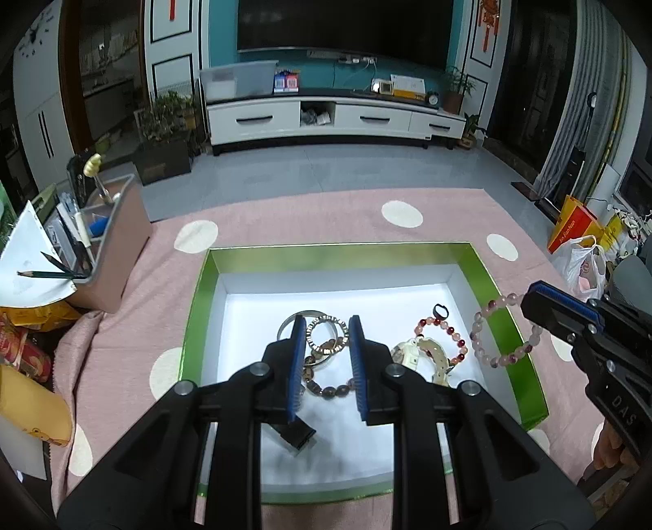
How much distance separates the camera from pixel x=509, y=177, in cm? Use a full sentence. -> Seen from the camera, pixel x=509, y=177 lies at a depth of 175.7 cm.
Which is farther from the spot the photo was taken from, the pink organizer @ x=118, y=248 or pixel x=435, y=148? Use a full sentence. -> Ranking the pink organizer @ x=118, y=248 and pixel x=435, y=148 by depth, the farther comes out as pixel x=435, y=148.
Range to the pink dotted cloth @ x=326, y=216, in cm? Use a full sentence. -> The pink dotted cloth @ x=326, y=216 sits 37.3 cm from the camera.
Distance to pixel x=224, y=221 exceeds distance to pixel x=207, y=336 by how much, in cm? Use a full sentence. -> Compared with pixel x=207, y=336, pixel x=224, y=221 is farther from the lens by 15.8 cm.
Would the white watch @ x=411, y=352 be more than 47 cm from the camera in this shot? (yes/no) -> No.
